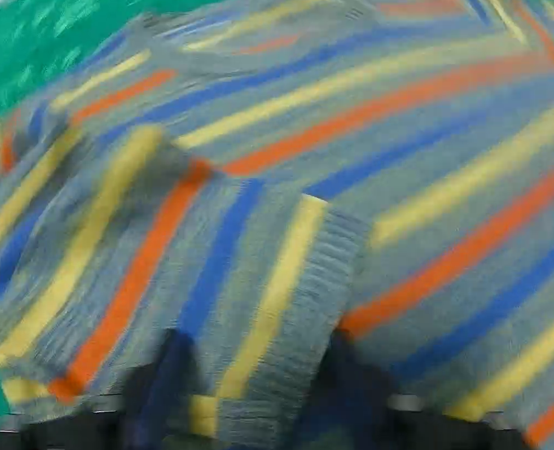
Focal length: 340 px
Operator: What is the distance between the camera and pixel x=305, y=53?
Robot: 15.6 cm.
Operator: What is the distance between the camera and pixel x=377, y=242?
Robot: 11.4 cm.
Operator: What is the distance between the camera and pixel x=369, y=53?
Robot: 15.5 cm.
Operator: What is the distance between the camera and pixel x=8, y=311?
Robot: 10.2 cm.
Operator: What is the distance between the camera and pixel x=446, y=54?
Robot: 15.6 cm.
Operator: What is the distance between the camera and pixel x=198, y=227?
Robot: 11.8 cm.
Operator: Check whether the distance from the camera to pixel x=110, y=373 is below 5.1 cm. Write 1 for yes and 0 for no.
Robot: 0
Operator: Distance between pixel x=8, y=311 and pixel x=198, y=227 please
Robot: 8.7 cm.
